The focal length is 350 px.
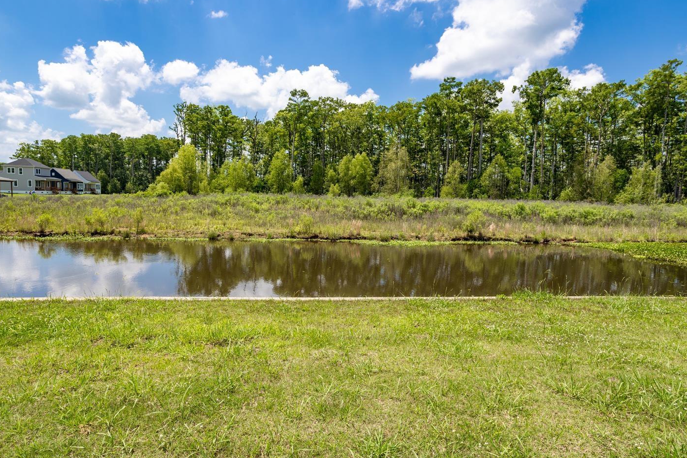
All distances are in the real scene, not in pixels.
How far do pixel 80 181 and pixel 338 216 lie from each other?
64.9m

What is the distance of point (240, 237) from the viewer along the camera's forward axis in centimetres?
1758

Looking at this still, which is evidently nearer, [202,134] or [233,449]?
[233,449]

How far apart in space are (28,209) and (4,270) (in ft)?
46.7

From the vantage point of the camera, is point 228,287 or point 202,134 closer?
point 228,287

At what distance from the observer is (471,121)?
50202mm

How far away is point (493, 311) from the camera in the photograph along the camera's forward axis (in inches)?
258

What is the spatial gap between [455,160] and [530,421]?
43574 mm

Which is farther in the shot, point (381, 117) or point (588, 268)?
point (381, 117)

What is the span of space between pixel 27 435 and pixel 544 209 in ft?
94.9

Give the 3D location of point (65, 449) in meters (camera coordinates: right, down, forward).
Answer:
(-2.11, 1.68, 2.51)

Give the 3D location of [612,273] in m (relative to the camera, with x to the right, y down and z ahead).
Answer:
(9.35, 1.56, 12.80)

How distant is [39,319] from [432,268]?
10.8 metres

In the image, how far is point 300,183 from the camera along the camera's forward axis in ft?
131

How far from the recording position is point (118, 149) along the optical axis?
250 feet

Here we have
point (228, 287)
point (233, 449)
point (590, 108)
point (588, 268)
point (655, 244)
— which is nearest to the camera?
point (233, 449)

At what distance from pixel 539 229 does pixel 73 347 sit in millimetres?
22681

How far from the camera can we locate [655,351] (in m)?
4.78

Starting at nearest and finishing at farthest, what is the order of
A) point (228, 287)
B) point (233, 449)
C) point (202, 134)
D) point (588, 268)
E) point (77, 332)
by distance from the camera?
point (233, 449) < point (77, 332) < point (228, 287) < point (588, 268) < point (202, 134)

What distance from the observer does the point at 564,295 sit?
8307 millimetres

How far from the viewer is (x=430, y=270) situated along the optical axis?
40.0ft

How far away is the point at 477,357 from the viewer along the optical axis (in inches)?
174

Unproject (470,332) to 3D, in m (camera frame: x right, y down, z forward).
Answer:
(1.89, 1.56, 5.37)
